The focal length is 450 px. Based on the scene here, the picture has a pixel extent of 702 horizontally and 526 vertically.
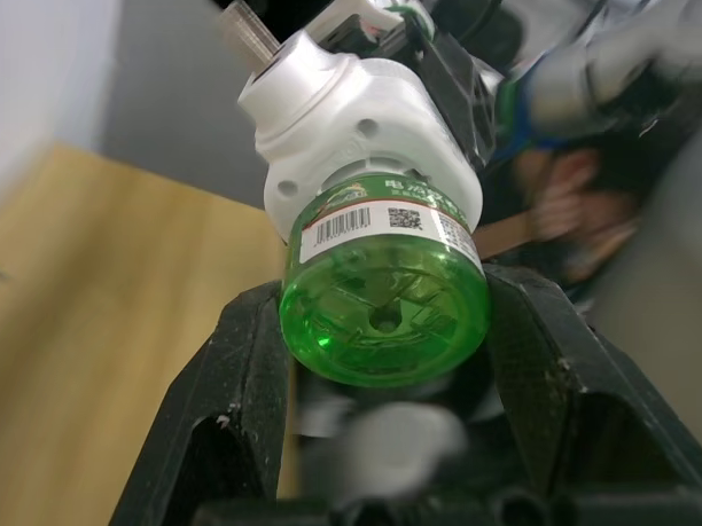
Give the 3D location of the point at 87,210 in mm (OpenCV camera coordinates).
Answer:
(-258, -52, 439)

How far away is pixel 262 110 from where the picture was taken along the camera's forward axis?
0.12 meters

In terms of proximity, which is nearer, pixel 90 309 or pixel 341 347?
pixel 341 347

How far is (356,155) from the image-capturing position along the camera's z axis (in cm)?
11.4

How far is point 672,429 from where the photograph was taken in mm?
59

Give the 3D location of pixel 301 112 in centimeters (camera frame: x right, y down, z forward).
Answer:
(-1.3, -3.8, 11.5)

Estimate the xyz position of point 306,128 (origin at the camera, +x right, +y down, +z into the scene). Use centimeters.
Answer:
(-1.1, -3.4, 11.4)

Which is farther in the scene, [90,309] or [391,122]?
[90,309]

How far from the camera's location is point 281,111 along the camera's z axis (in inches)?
4.57

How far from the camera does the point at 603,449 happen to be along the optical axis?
0.205 ft

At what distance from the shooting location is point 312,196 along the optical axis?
0.12 m

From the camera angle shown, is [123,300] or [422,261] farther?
[123,300]

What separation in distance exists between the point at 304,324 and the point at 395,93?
64mm

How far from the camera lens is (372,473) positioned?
1.182 ft

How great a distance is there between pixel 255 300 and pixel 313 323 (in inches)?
0.49

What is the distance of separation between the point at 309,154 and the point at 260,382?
2.56 inches

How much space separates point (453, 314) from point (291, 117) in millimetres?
65

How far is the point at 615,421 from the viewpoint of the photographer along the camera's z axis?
61mm

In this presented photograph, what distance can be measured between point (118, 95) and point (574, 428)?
80.6cm

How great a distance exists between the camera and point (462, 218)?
3.95 inches

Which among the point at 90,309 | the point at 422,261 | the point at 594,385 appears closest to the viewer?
the point at 594,385

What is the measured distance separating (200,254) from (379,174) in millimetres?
389

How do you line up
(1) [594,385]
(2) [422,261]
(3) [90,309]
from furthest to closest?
1. (3) [90,309]
2. (2) [422,261]
3. (1) [594,385]
